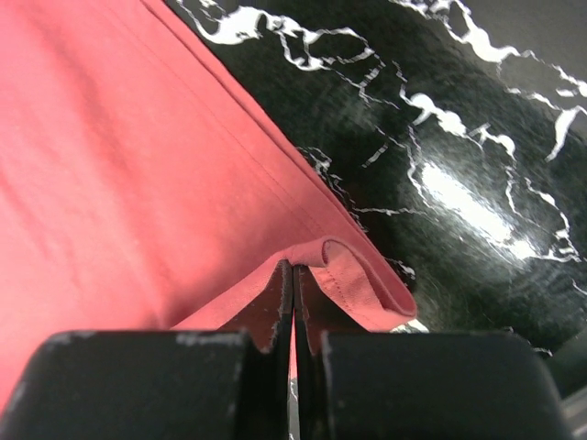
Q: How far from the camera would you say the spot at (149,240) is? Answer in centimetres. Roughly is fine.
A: Its depth is about 23 cm.
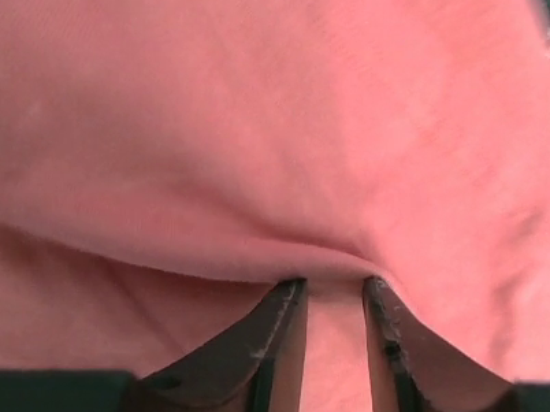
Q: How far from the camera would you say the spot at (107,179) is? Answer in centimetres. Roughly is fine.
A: Its depth is about 13 cm.
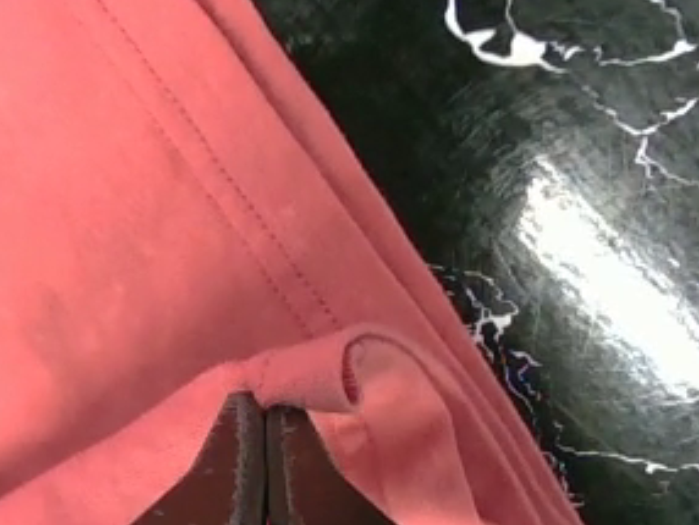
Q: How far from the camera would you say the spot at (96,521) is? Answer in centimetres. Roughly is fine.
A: Its depth is about 18 cm.
